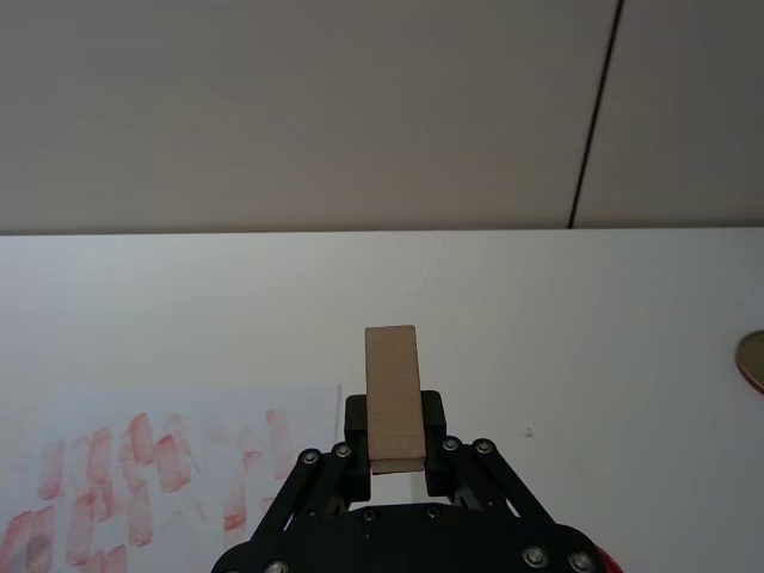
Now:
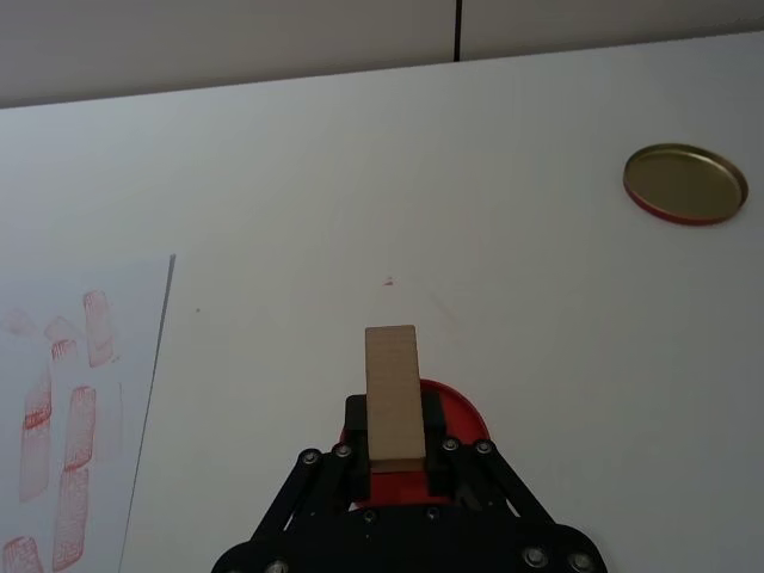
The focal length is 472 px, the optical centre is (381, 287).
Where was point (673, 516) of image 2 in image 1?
out of view
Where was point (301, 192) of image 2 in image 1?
[446, 339]
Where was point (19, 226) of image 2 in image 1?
[210, 341]
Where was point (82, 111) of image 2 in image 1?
[256, 243]
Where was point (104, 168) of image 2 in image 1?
[277, 297]
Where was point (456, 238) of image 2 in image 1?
[586, 398]
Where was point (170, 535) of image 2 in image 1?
out of view
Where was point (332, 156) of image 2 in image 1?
[471, 308]
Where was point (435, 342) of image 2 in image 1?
[573, 496]
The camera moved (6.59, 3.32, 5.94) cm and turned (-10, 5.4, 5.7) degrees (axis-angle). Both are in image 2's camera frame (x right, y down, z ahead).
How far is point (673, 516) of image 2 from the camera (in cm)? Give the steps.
Match in image 1: out of view, so can't triangulate
Depth by eye ≈ 18.0 cm
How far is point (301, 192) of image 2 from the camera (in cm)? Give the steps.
Match in image 1: (446, 339)
Lens distortion: small
With the camera's turn undone = (446, 339) rotated by (10, -5.4, -5.7) degrees = (402, 252)
Shift in x = 402 - 301 = 101 px
Pixels from centre = 402 - 381 = 21 px
Depth = (focal length × move right - pixels from centre × move ahead) / shift = (472 × 6.59 - 21 × 5.94) / 101 = (3110.48 - 124.74) / 101 = 2985.74 / 101 = 29.6 cm
